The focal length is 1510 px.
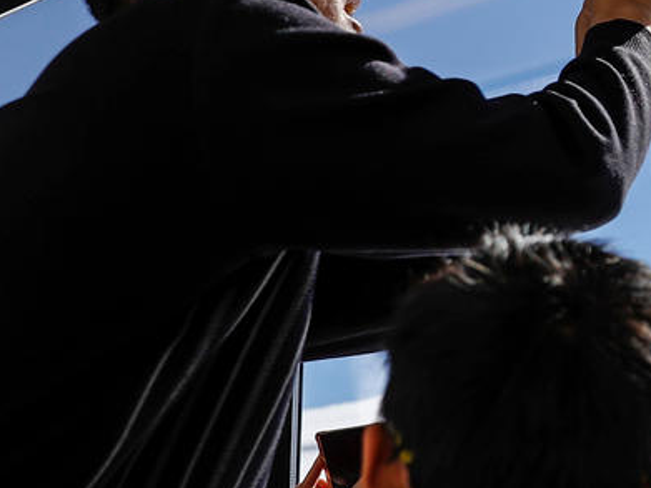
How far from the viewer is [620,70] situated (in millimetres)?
1085

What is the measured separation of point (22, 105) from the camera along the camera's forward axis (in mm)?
1069

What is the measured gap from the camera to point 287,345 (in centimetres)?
118

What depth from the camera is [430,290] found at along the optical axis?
41.8 inches

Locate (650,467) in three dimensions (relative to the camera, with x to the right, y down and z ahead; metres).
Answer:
(0.22, 0.15, 1.01)

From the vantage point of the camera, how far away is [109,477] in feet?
3.44

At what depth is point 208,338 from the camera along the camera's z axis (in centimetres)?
108

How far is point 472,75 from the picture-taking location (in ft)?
8.26

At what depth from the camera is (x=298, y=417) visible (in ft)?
8.79

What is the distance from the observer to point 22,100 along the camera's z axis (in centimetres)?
107
